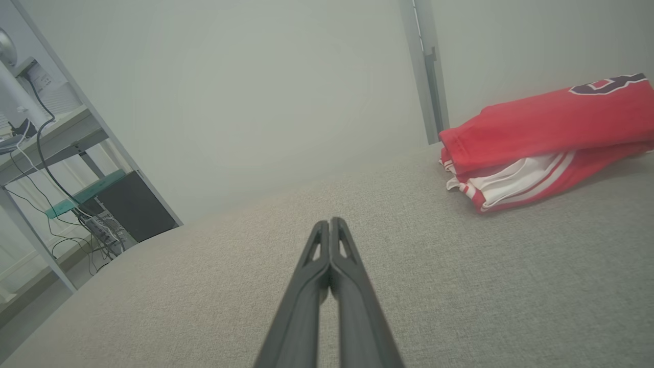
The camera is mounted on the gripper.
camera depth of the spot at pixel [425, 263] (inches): 9.2
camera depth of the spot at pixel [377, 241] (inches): 11.1
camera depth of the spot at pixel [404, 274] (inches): 9.1
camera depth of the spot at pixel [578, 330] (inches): 5.9
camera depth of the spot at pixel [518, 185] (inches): 9.4
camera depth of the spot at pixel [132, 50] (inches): 26.5
